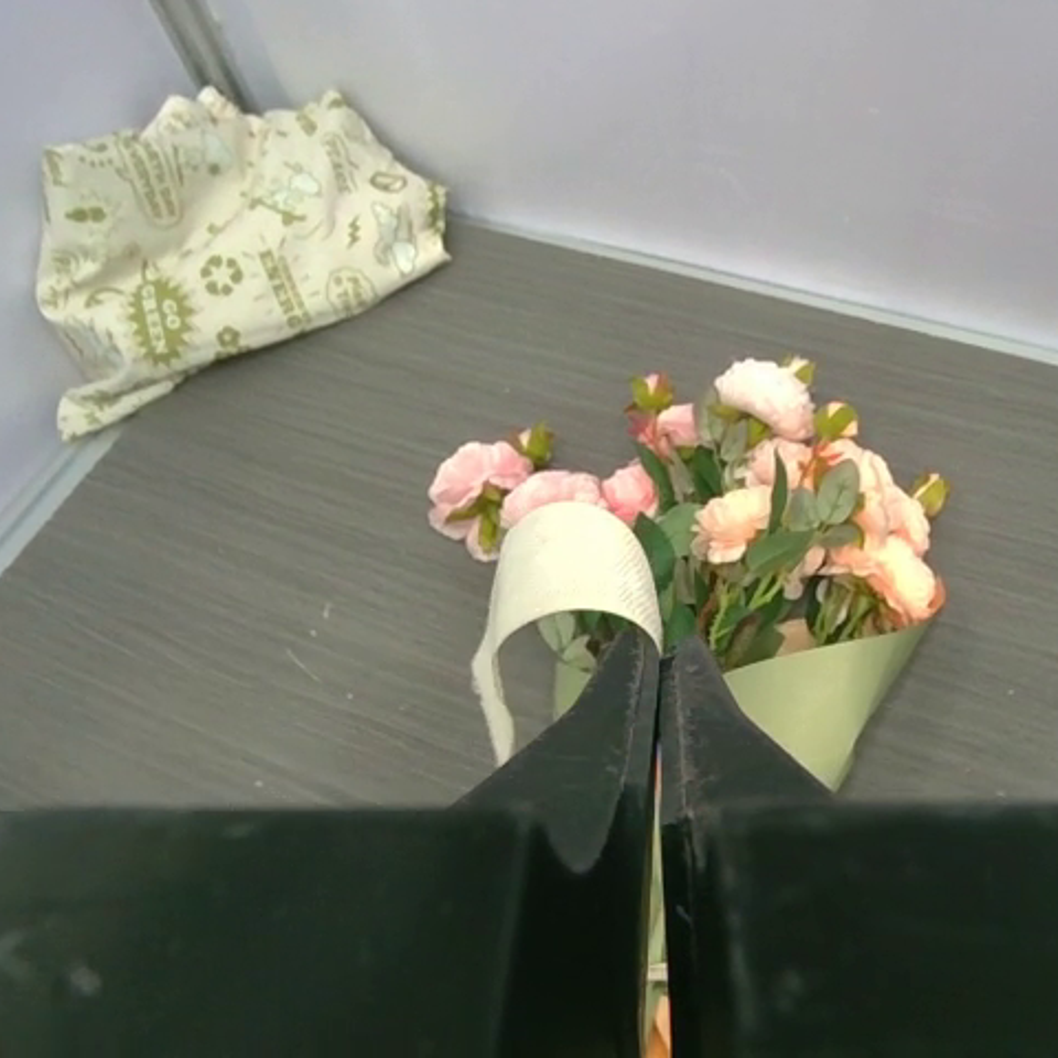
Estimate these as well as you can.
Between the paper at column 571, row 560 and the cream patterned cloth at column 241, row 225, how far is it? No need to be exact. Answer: ~28 inches.
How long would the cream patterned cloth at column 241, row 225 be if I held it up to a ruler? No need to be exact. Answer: ~12 inches.
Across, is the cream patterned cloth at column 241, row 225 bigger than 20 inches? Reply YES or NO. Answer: NO.
